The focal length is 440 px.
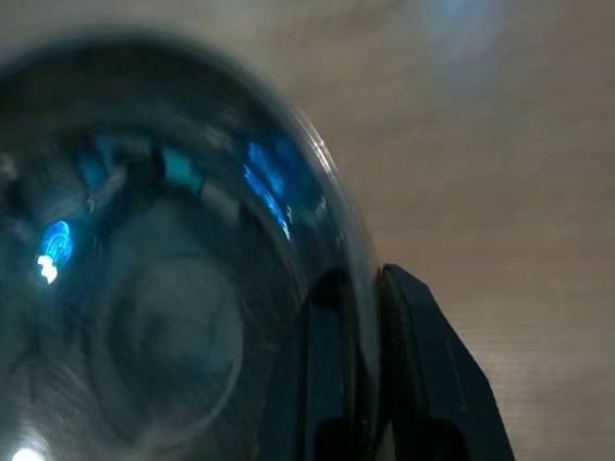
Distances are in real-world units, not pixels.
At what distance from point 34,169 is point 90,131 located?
0.075ft

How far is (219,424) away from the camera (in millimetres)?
121

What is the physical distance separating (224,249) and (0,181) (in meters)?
0.079

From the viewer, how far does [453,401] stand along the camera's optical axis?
6.6cm

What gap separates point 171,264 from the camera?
13.6 centimetres

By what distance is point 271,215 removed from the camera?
0.422 feet

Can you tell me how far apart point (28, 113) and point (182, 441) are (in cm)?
11.0

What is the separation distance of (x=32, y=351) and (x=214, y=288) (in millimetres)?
63

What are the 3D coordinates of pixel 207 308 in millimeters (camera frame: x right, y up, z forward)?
(-29, -23, 129)

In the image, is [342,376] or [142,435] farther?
[142,435]

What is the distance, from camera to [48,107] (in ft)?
0.450

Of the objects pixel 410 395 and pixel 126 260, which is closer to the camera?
pixel 410 395

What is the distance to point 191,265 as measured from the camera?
13.4 centimetres

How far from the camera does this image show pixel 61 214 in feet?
0.483

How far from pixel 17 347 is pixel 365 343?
0.380ft

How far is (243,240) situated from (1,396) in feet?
0.290

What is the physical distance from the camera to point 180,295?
132mm

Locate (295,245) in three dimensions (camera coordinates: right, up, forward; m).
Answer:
(-0.003, -0.004, 0.124)

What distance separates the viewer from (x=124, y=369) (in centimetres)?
13.2

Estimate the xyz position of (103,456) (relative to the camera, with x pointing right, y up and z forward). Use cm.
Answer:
(-5.8, -6.5, 12.7)

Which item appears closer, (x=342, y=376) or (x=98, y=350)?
(x=342, y=376)
